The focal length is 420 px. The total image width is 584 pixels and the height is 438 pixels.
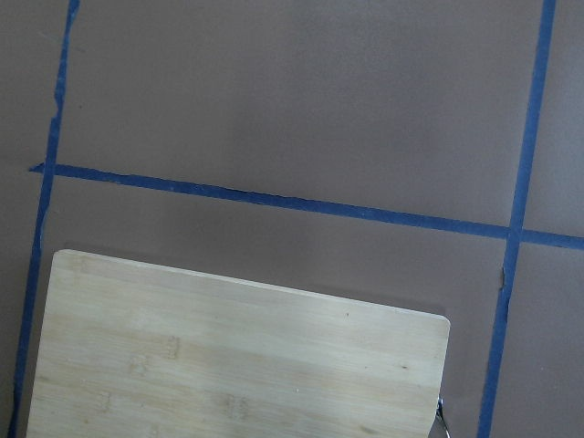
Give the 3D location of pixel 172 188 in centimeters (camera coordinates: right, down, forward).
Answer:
(-10.5, -2.5, 37.0)

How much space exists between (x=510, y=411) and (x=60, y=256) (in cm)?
40.1

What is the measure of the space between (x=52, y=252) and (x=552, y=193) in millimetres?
434

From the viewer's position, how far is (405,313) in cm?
34.3

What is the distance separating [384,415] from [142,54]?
14.62 inches

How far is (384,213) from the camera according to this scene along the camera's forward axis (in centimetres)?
35.6

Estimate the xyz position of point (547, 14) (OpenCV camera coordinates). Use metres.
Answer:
(0.213, -0.169, 0.348)

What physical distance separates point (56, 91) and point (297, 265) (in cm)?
26.8

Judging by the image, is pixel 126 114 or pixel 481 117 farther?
pixel 126 114

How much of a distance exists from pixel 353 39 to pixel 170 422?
0.359 meters

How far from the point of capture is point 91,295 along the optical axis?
0.359 meters

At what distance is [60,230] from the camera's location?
1.237 feet

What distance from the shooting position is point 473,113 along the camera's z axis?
0.352 metres

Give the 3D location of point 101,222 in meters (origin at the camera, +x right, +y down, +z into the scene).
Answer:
(-0.169, 0.004, 0.374)

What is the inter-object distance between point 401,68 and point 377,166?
0.280ft

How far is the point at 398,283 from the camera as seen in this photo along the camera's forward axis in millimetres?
354

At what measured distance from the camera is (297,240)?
1.184 feet

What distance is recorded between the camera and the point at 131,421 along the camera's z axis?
354mm

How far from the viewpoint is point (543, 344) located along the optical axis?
34.6cm
